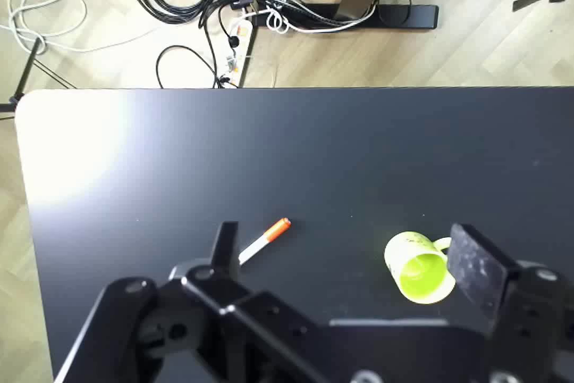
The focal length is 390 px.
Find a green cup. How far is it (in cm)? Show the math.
Position in the image: (421, 269)
Endpoints: (414, 231), (424, 304)
Apparent span = sqrt((424 - 414)^2 + (304 - 231)^2) = 74 px
True span ≈ 11.7 cm
Distance from the camera = focal length * true span / apparent span = 390 * 11.7 / 74 = 61.7 cm
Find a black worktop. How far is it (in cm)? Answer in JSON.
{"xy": [304, 154], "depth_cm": 64.9}
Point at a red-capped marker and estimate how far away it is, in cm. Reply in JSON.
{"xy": [263, 243], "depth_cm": 66.5}
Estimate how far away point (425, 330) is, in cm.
9.5
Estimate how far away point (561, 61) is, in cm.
141.6
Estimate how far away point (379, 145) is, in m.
0.64
